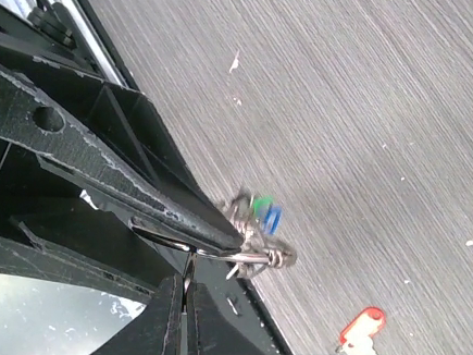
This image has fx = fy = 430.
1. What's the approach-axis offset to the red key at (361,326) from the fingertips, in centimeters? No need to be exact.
11cm
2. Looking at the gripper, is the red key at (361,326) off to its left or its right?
right
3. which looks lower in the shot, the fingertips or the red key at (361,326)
the red key at (361,326)
